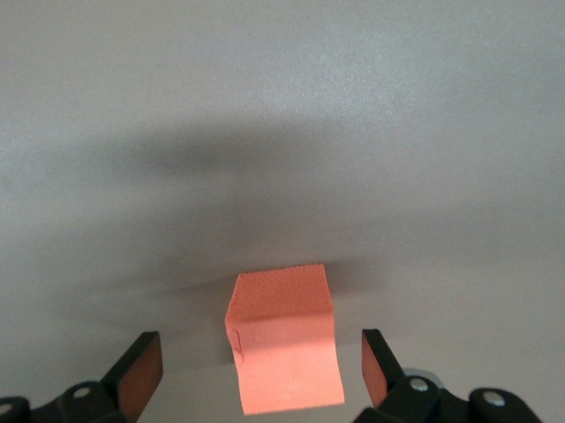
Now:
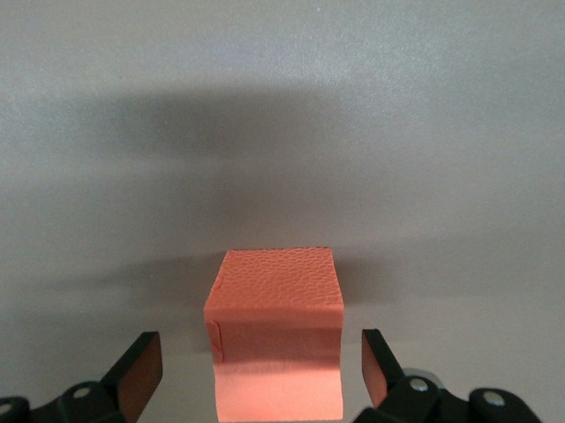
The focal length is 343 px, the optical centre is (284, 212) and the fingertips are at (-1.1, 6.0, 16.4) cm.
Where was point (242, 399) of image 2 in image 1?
[261, 393]
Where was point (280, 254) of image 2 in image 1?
[282, 272]
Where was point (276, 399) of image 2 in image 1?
[288, 391]
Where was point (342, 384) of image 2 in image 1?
[340, 373]
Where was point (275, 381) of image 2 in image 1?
[286, 375]
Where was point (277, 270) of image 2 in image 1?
[280, 285]
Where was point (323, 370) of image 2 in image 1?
[324, 361]
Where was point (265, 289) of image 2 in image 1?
[271, 301]
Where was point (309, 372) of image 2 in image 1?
[313, 364]
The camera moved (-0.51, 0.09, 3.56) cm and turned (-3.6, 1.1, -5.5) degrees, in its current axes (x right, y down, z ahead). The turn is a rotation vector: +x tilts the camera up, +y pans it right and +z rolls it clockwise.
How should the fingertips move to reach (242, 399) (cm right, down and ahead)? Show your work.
Match in image 1: (261, 393)
Lens distortion: small
With the camera's turn undone = (261, 393) rotated by (3.6, -1.1, 5.5) degrees = (239, 363)
Shift in y = 363 − 399 = -36 px
Pixels from centre = 363 − 212 = 151 px
Depth = (focal length × move down − pixels from centre × move ahead) ÷ shift = (343 × 0.09 − 151 × 3.56) ÷ (-36) = (30.87 − 537.56) ÷ (-36) = -506.69 ÷ (-36) = 14.1 cm
Right of the camera = (x − centre x) × depth ÷ focal length = (242 − 284) × 14.1 ÷ 343 = -1.7 cm
Down from the camera = (y − centre y) × depth ÷ focal length = (399 − 212) × 14.1 ÷ 343 = 7.7 cm
From the fingertips = (right, down, depth) − fingertips = (-1.7, 7.7, 14.1) − (-1.1, 6.0, 16.4) = (-0.6, 1.7, -2.3) cm
Would the fingertips close on that exact spot? maybe
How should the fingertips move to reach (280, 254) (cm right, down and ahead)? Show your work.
Match in image 1: (282, 272)
Lens distortion: small
With the camera's turn undone = (282, 272) rotated by (3.6, -1.1, 5.5) degrees = (271, 249)
Shift in x = 271 − 280 = -9 px, too small to triangulate
Estimated depth ≈ 18.6 cm
Right of the camera = (x − centre x) × depth ÷ focal length = (280 − 284) × 18.6 ÷ 343 = -0.2 cm
Down from the camera = (y − centre y) × depth ÷ focal length = (254 − 212) × 18.6 ÷ 343 = 2.3 cm
From the fingertips = (right, down, depth) − fingertips = (-0.2, 2.3, 18.6) − (-1.1, 6.0, 16.4) = (0.9, -3.7, 2.2) cm
Would the fingertips close on that exact spot? no
